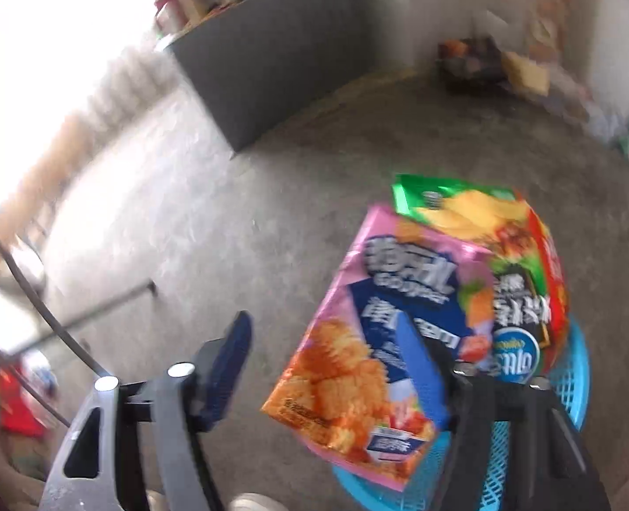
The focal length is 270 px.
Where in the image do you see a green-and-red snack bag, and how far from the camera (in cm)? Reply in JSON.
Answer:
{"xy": [494, 224], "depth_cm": 20.1}

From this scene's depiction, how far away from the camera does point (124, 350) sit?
552 mm

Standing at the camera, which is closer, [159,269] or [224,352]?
[224,352]

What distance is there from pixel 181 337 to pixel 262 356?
0.677ft

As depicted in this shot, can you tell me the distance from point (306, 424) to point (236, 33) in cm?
76.0

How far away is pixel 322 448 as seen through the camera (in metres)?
0.168

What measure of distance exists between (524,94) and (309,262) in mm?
803

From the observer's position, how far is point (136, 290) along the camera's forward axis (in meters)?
0.620

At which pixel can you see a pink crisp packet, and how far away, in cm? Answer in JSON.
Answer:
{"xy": [362, 356], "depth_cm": 19.9}

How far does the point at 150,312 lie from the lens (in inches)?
22.64

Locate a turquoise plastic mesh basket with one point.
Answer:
(580, 383)

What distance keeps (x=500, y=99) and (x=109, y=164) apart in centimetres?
182.1

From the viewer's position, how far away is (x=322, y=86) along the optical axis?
0.732m

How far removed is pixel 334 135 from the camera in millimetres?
655

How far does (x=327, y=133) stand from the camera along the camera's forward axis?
66.8cm

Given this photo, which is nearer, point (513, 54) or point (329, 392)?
point (329, 392)

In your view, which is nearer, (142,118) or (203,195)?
(203,195)

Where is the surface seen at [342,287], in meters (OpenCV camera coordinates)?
(0.022, 0.025, 0.212)

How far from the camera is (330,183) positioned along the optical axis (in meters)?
0.585

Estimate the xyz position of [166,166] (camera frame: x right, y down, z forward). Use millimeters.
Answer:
(-549, -324, 852)
